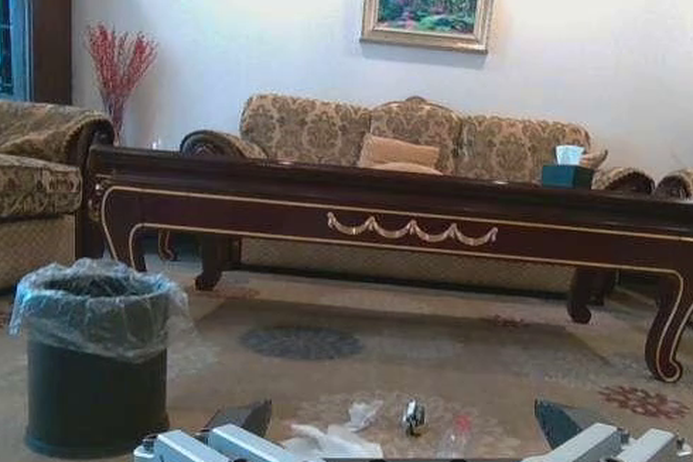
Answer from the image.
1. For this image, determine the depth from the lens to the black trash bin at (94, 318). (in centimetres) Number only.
83.8
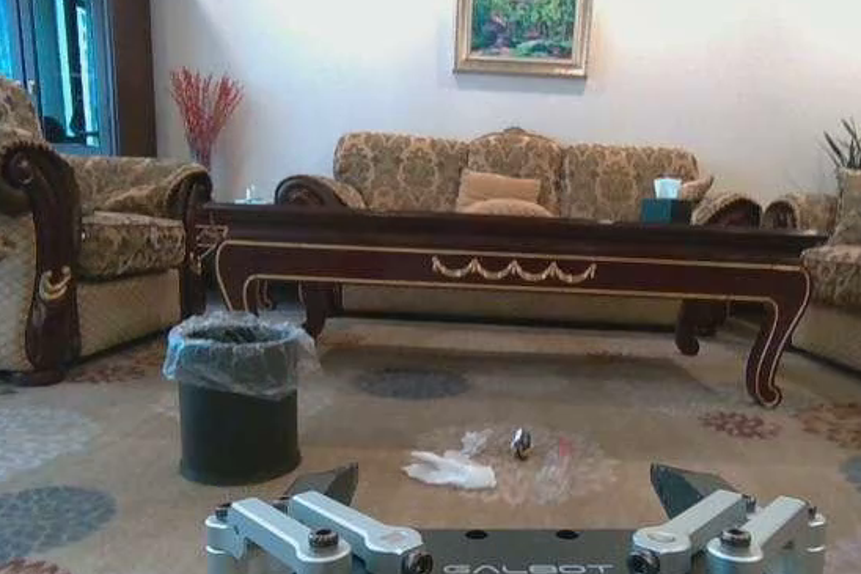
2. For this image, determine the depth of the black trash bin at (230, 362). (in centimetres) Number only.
107.7
